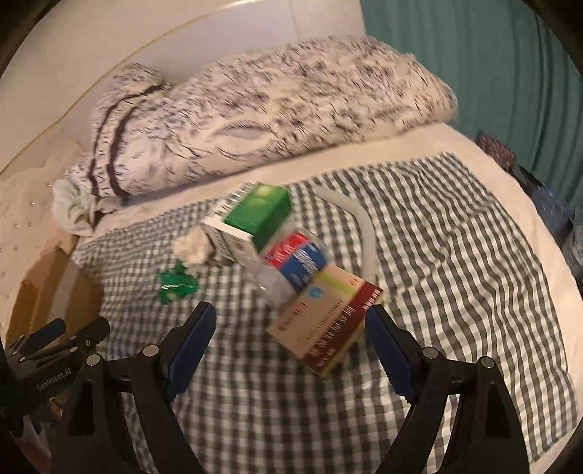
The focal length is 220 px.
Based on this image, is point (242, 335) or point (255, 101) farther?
point (255, 101)

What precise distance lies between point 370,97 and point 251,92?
0.28 metres

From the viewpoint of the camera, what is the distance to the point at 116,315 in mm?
295

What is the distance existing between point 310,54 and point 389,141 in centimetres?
39.0

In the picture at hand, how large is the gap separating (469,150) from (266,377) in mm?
604

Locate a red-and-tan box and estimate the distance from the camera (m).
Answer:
(328, 321), 0.205 m

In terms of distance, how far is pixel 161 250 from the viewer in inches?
14.89

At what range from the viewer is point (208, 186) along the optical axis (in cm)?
49.3

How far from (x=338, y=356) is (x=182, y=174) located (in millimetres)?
463

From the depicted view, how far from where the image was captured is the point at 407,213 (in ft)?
0.97

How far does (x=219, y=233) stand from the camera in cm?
26.2

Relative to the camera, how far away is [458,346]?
165 mm

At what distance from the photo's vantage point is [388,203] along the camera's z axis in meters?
0.31

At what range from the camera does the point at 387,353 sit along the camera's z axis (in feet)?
0.28

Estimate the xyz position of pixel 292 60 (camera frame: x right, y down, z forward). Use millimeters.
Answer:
(1, -558, 513)

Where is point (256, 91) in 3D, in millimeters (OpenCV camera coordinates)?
(-81, -356, 432)

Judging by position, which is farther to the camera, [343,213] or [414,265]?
[343,213]

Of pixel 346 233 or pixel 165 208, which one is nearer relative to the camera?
pixel 346 233
